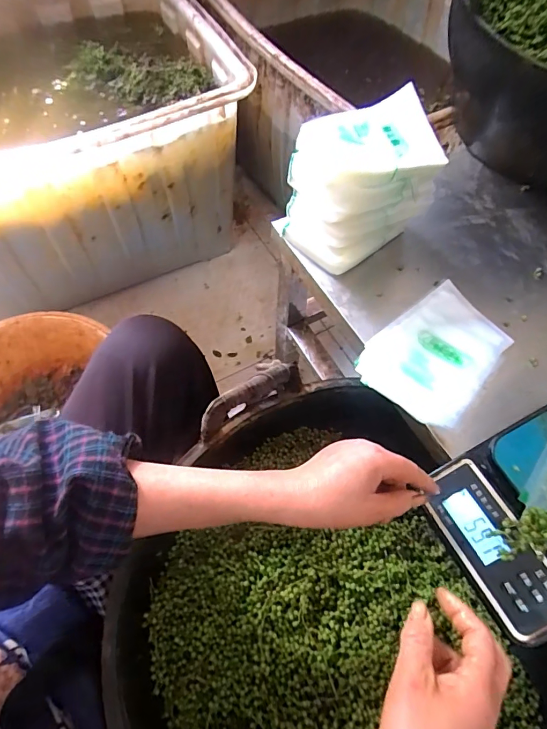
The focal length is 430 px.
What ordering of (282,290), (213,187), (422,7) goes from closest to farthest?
(282,290)
(213,187)
(422,7)

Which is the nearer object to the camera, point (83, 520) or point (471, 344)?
point (83, 520)

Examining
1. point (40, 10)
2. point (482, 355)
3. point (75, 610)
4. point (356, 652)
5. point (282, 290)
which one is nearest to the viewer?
point (75, 610)

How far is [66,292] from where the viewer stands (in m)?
1.000

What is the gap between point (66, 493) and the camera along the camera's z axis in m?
0.278

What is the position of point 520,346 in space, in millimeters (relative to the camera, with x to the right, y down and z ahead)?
(297, -22, 515)

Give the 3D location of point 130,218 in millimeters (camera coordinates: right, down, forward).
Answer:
(-294, -299, 876)

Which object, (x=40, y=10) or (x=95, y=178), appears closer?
(x=95, y=178)

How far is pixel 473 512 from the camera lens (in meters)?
0.395

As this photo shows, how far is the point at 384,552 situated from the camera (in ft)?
1.611

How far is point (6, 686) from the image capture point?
0.296m

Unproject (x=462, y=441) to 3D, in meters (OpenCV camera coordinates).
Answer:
(0.195, 0.080, 0.441)

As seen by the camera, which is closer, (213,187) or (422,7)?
(213,187)

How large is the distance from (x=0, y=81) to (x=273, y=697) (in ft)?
3.926

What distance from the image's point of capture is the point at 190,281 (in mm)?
1155

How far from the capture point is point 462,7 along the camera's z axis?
1.879 feet

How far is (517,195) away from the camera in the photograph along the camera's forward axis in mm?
649

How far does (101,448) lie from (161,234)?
0.750 meters

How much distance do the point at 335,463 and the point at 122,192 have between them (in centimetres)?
70.9

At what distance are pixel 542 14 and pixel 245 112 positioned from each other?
709 mm

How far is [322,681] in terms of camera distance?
0.406 meters

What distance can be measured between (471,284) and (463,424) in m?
0.211

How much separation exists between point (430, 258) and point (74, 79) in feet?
2.869
